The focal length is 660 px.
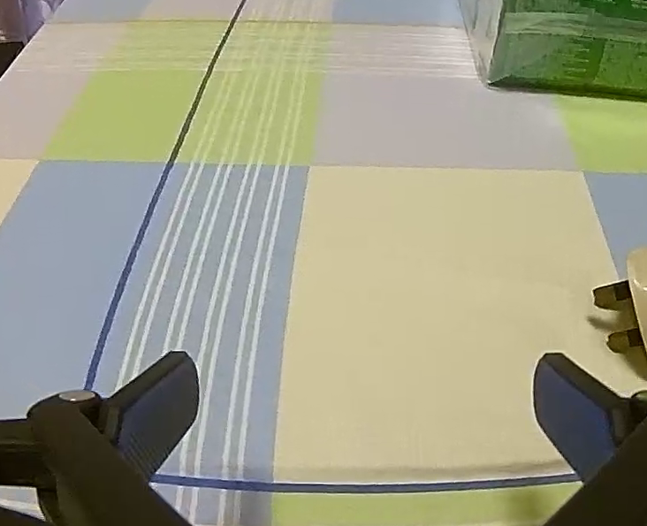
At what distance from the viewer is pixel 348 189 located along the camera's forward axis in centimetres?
31.8

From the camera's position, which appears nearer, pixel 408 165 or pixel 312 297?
pixel 312 297

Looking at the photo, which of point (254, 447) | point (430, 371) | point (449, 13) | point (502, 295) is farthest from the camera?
point (449, 13)

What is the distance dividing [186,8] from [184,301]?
0.290 meters

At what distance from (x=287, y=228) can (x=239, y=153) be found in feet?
0.203

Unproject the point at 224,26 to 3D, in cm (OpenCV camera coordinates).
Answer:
(-7.1, -16.5, 44.3)

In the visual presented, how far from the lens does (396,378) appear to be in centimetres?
24.3

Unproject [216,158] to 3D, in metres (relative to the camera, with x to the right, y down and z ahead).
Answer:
(-0.055, -0.053, 0.335)

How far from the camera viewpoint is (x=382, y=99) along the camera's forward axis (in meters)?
0.377

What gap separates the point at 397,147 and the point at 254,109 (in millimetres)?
85

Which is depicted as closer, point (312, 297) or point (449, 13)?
point (312, 297)

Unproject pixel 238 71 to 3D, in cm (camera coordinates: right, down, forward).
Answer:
(-5.4, -11.9, 39.8)

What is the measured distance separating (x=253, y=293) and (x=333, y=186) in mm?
78

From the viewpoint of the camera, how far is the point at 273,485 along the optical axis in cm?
21.2

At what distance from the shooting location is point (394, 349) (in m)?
0.252

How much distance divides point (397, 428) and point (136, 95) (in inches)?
10.13

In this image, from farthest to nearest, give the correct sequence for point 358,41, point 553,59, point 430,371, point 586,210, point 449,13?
point 449,13, point 358,41, point 553,59, point 586,210, point 430,371

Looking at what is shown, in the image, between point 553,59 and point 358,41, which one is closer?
point 553,59

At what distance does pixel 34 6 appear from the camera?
52.52 inches

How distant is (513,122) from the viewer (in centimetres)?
36.2

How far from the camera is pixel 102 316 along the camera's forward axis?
0.857 ft

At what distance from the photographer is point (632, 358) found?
24.4 cm

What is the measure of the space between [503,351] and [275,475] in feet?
0.328
